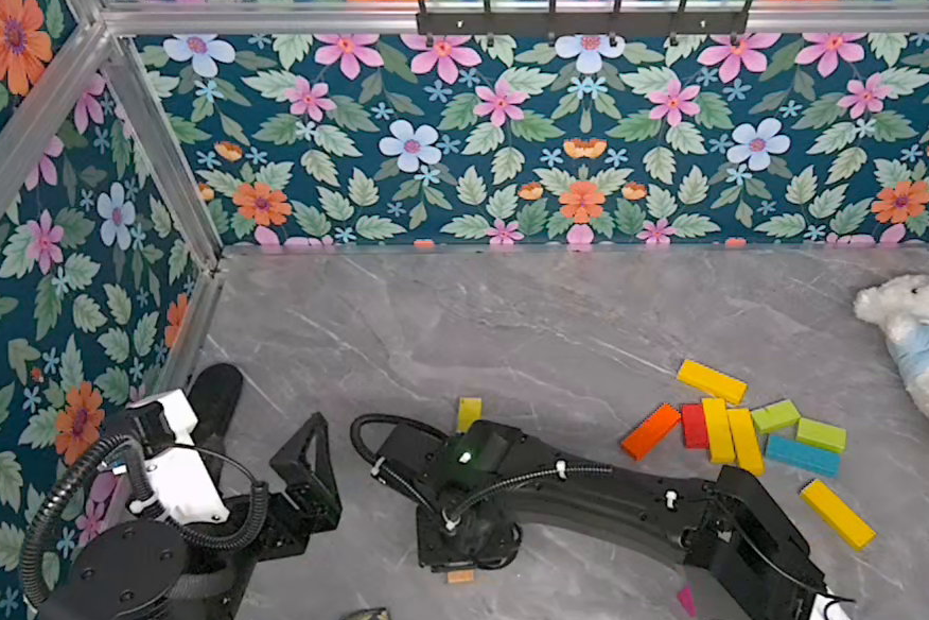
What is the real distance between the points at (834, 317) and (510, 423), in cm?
50.6
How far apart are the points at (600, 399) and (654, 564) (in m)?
0.48
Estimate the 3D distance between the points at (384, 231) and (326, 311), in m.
0.17
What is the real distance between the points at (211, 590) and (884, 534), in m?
0.77
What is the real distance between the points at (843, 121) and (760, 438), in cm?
46.3
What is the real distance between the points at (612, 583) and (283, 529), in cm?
47.7
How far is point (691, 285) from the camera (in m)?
1.18
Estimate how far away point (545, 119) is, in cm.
108.9
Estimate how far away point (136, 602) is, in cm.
39.6
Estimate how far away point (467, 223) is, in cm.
122.5
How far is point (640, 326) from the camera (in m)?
1.13
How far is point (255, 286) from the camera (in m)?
1.19
